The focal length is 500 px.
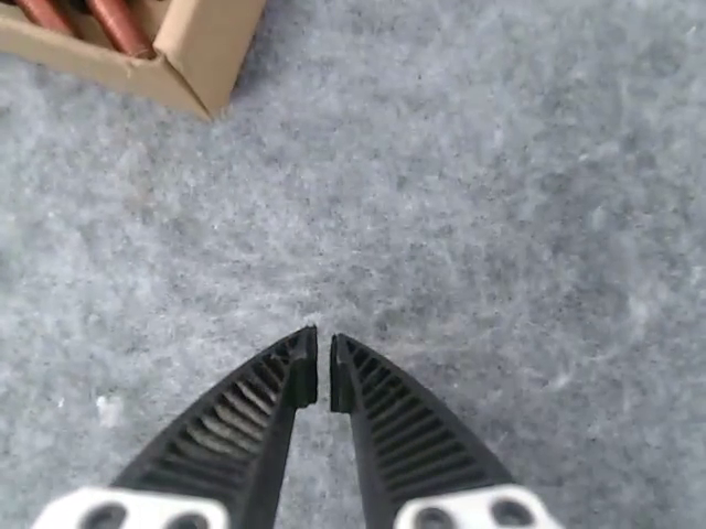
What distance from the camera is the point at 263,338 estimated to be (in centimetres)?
14.2

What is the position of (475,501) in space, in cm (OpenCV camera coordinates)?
(1.7, 3.6, 7.6)

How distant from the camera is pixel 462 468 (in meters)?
0.087

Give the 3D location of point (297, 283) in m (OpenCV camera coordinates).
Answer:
(-0.019, 0.005, 0.143)

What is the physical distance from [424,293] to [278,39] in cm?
9.0

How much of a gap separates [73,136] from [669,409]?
0.618 ft

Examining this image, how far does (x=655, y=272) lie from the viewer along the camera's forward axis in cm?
13.8

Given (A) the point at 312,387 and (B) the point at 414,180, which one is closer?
(A) the point at 312,387

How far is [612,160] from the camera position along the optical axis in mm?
142

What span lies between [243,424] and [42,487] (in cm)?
8.9

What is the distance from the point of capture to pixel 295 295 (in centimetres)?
14.3

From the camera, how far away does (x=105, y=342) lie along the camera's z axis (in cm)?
14.4

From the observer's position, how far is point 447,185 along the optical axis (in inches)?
5.68

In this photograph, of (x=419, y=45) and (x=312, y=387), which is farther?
(x=419, y=45)

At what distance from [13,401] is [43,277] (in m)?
0.037

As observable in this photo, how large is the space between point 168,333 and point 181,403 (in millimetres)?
20

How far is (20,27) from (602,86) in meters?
0.158

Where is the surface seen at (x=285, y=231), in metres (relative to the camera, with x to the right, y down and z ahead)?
(-0.023, -0.010, 0.145)

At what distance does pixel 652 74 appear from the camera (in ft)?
0.473

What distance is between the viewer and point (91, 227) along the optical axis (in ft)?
0.488

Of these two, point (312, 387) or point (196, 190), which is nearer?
point (312, 387)
